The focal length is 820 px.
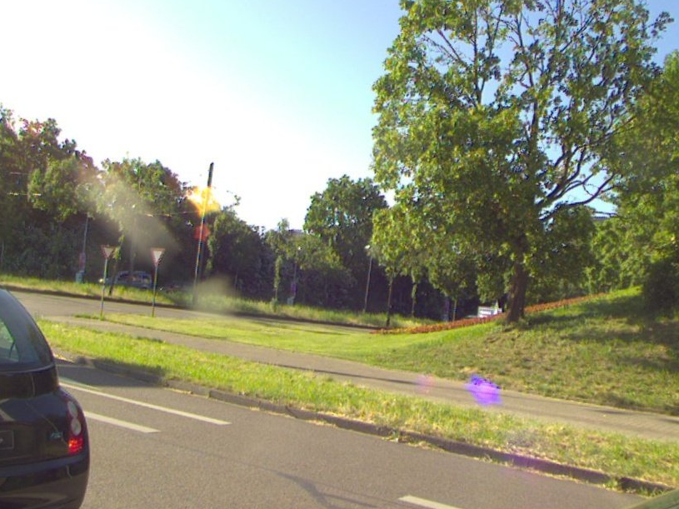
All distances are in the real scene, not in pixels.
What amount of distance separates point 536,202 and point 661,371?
6609 mm

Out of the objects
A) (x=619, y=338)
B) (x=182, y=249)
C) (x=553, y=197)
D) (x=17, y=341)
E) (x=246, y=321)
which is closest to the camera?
(x=17, y=341)

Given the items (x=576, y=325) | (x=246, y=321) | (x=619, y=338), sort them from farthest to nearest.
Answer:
1. (x=246, y=321)
2. (x=576, y=325)
3. (x=619, y=338)

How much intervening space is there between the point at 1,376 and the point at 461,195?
805 inches

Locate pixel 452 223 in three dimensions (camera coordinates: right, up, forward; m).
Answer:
(3.10, 0.79, 22.87)

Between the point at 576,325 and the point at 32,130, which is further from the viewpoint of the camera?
the point at 32,130

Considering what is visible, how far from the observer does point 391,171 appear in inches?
864

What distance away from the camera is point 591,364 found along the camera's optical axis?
64.7 feet

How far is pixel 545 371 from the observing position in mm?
19718

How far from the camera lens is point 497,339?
77.7 feet

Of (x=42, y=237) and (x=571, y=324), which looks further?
(x=42, y=237)

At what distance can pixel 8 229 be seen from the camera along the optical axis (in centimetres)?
6938

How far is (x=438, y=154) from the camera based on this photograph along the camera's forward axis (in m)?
20.6

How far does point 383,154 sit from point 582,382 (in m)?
7.82

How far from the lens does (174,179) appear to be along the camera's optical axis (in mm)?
77469

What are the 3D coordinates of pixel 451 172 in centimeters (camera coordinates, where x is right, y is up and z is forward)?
(267, 187, 1988)

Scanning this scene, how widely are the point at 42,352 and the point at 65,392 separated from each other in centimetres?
25

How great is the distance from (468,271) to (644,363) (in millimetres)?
22275

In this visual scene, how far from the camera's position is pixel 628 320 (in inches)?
883

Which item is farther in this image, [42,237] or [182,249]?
[182,249]

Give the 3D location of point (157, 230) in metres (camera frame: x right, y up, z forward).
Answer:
(-16.92, 2.15, 76.11)

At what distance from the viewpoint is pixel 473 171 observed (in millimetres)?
19778

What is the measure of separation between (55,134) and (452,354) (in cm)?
6393
